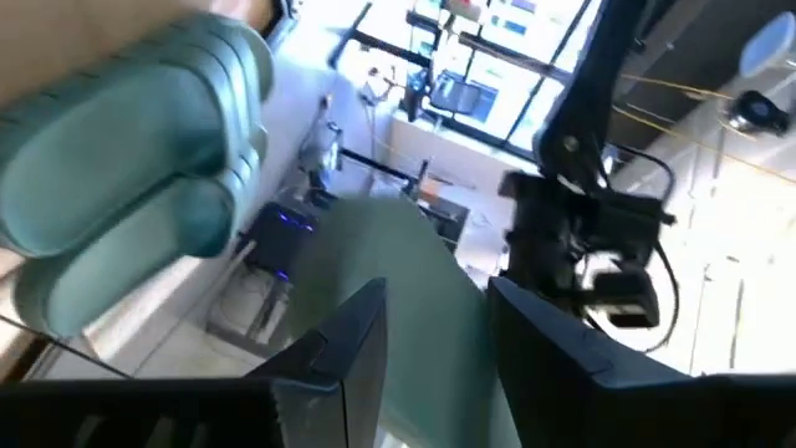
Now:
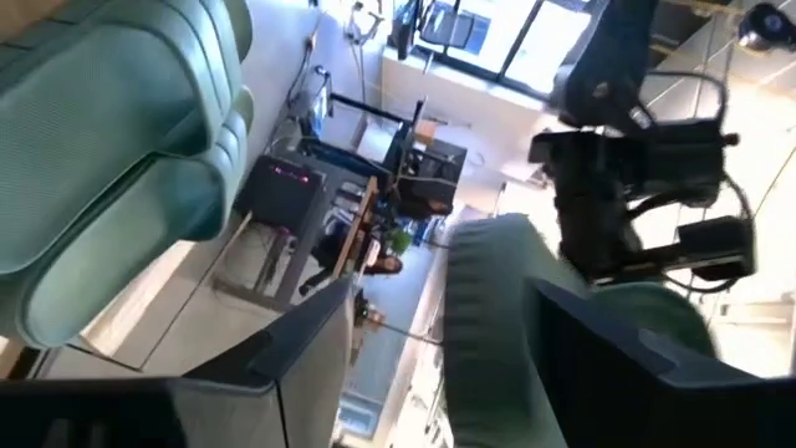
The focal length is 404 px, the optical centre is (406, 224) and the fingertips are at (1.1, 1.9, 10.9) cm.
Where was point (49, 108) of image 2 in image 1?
[101, 124]
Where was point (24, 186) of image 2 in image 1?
[69, 184]
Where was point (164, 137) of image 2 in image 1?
[188, 159]
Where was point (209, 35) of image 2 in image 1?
[238, 77]
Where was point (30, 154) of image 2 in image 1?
[79, 159]
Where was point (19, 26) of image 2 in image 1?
[90, 61]
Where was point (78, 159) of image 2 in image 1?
[115, 168]
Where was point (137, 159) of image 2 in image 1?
[161, 177]
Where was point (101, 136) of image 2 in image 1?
[136, 151]
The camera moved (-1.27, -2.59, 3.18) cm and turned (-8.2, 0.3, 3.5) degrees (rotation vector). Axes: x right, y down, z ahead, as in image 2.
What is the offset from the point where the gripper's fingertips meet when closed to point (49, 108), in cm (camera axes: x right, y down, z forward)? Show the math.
Same point in image 1: (101, 124)
Lens distortion: small
With the camera's turn undone = (101, 124) rotated by (8.2, -0.3, -3.5) degrees = (76, 80)
Parallax in y = 80 - 108 = -28 px
Pixels from centre = 80 - 224 = -144 px
Depth = (focal length · move down - pixels from centre · move ahead) / parallax = (404 · (-2.59) - (-144) · 3.18) / (-28) = (-1046.36 - (-457.92)) / (-28) = -588.44 / (-28) = 21.0 cm
Right of the camera ≈ -18.8 cm
Down from the camera ≈ -6.1 cm
From the fingertips = (right, down, depth) - fingertips = (-18.8, -6.1, 21.0) - (1.1, 1.9, 10.9) = (-19.9, -8.0, 10.1) cm
Would the fingertips close on that exact spot? no
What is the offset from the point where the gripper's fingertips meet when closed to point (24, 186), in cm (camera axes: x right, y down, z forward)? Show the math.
Same point in image 1: (69, 184)
Lens distortion: small
With the camera's turn undone = (69, 184) rotated by (8.2, -0.3, -3.5) degrees = (55, 146)
Parallax in y = 146 - 186 = -40 px
Pixels from centre = 146 - 224 = -78 px
Depth = (focal length · move down - pixels from centre · move ahead) / parallax = (404 · (-2.59) - (-78) · 3.18) / (-40) = (-1046.36 - (-248.04)) / (-40) = -798.32 / (-40) = 20.0 cm
Right of the camera ≈ -19.2 cm
Down from the camera ≈ -2.0 cm
From the fingertips = (right, down, depth) - fingertips = (-19.2, -2.0, 20.0) - (1.1, 1.9, 10.9) = (-20.3, -3.9, 9.1) cm
Would the fingertips close on that exact spot? no
